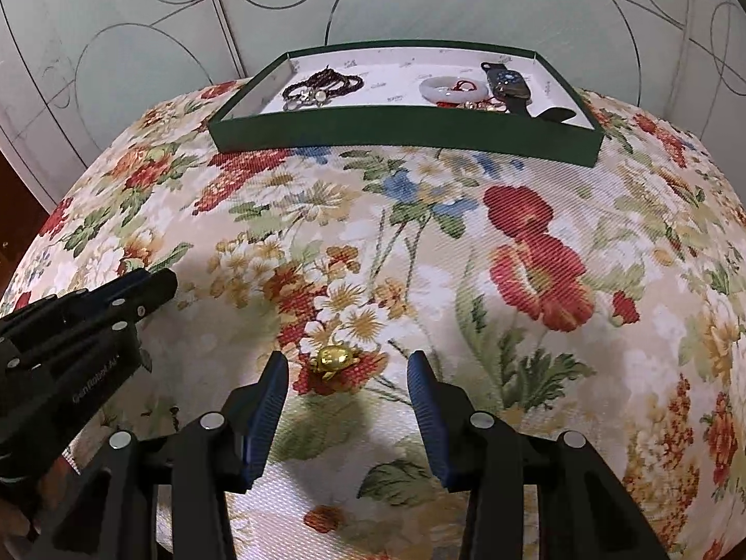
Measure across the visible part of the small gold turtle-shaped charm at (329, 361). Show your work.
Real size ≈ 2.0 cm
Opposite edges: (313, 371), (352, 348)
Apparent size = √((352 - 313)² + (371 - 348)²) = 45 px
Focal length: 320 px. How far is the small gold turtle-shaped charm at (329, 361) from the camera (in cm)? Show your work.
Distance = focal length · real size / apparent size = 320 · 2.0 / 45 = 14.2 cm
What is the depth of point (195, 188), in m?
0.24
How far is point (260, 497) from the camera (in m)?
0.11
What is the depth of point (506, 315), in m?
0.14
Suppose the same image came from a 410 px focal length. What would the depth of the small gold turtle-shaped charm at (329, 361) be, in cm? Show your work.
Distance = focal length · real size / apparent size = 410 · 2.0 / 45 = 18.2 cm
